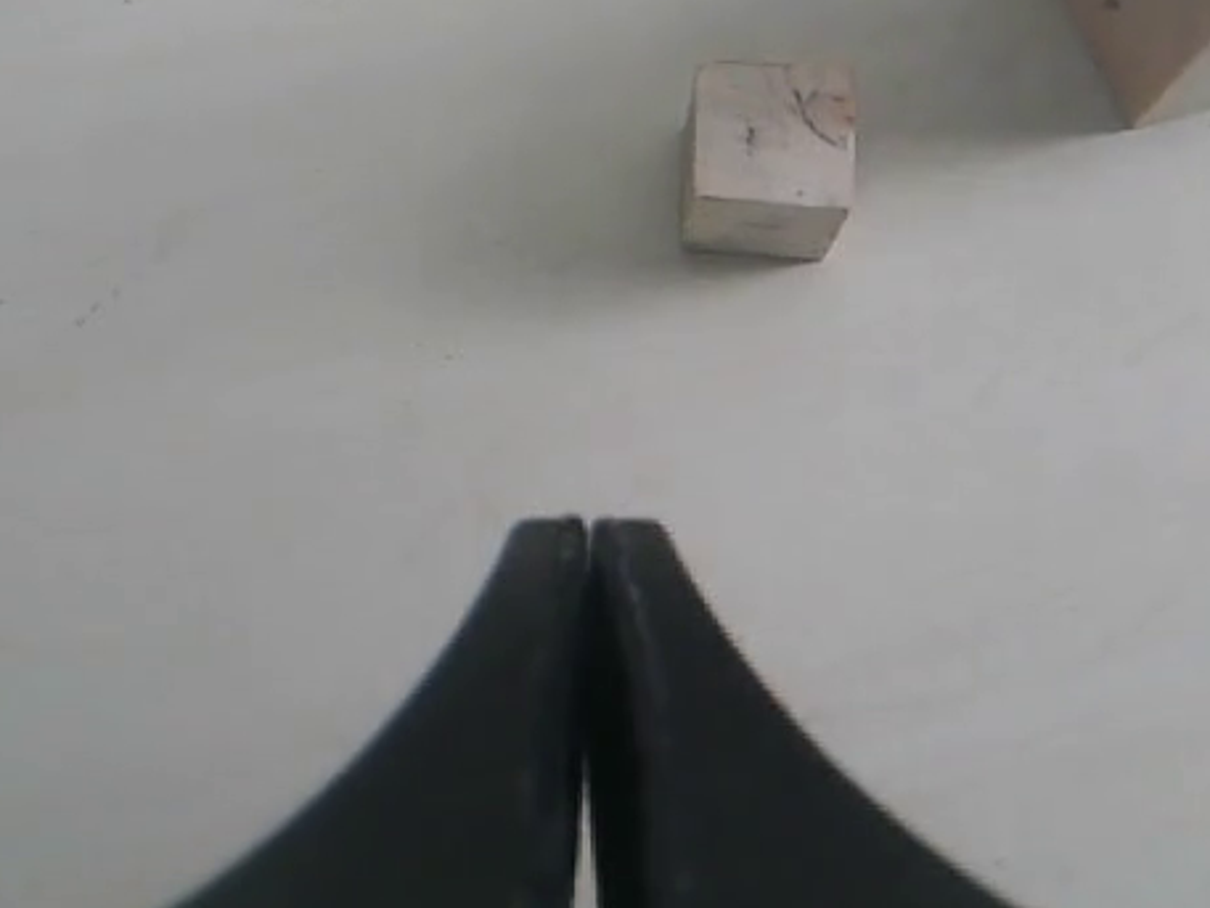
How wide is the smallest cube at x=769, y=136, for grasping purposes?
Something like 4.2 cm.
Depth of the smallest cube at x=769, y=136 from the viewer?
32.7 cm, roughly.
